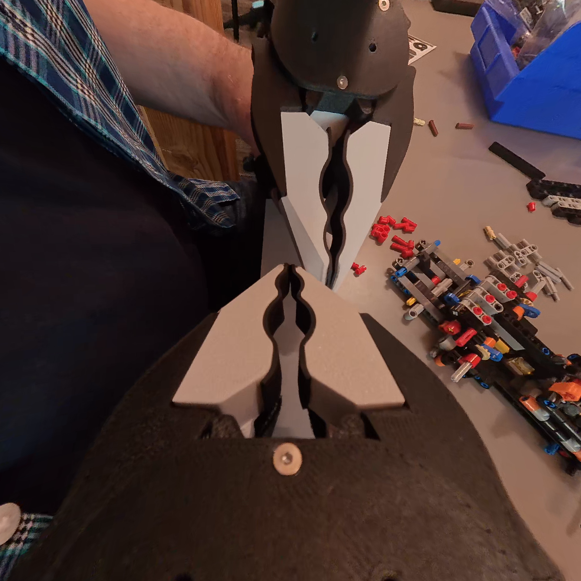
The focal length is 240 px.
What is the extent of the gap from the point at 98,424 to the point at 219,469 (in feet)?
0.379

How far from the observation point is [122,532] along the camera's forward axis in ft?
0.132

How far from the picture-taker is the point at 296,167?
12.7cm

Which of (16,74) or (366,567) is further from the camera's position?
(16,74)

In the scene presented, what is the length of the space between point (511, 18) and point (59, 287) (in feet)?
1.865

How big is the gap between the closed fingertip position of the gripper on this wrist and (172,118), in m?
0.622

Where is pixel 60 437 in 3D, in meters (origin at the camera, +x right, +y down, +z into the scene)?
(-0.101, 0.064, 0.107)

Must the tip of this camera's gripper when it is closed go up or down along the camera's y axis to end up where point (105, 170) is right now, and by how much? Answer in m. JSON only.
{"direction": "up", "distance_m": 0.051}

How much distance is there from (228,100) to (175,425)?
0.705 feet

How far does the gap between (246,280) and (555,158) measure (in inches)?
17.03

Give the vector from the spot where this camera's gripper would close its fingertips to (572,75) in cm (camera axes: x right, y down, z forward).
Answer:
(31.8, -22.8, 12.3)

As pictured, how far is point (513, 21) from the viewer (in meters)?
0.320

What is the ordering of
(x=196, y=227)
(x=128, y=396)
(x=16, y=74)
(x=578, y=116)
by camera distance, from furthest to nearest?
1. (x=578, y=116)
2. (x=196, y=227)
3. (x=16, y=74)
4. (x=128, y=396)

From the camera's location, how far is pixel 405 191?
26.8 centimetres

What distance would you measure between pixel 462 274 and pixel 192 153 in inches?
26.92

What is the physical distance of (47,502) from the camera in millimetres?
105

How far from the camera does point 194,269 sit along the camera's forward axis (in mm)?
197

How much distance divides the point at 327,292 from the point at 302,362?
1.61 inches

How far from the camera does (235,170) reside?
2.583 feet

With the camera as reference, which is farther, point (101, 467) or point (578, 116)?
point (578, 116)

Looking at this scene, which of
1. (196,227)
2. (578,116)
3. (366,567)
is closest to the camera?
(366,567)

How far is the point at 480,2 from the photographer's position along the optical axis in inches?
17.94

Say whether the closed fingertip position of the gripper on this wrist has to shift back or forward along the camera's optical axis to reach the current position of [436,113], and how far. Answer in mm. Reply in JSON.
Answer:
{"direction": "forward", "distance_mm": 180}

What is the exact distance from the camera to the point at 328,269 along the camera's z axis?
141 millimetres

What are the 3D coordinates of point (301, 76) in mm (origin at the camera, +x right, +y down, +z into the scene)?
(6, -104, 118)

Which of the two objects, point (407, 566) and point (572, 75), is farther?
point (572, 75)

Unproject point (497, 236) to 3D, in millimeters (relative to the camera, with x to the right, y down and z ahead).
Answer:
(211, -55, 248)
